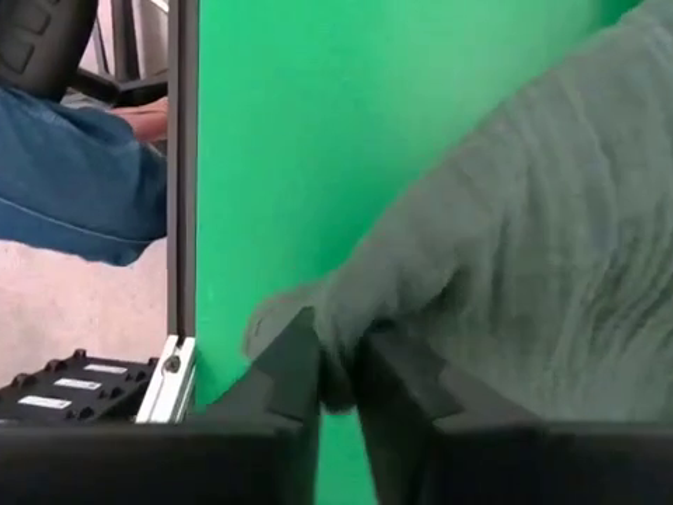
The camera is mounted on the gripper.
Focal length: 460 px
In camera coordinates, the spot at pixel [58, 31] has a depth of 53.8 centimetres.
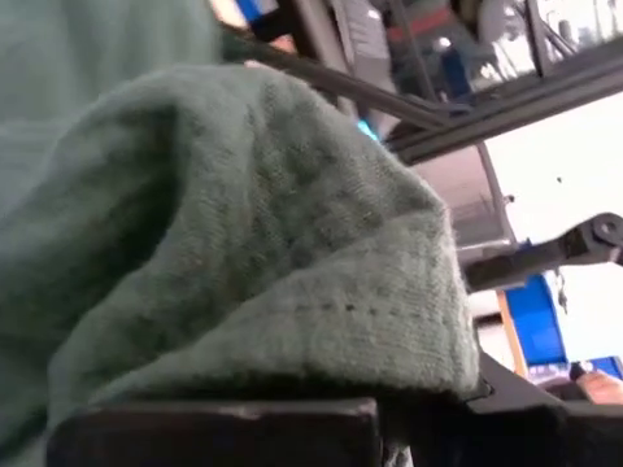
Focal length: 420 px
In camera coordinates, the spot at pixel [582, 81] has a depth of 42.0 centimetres.
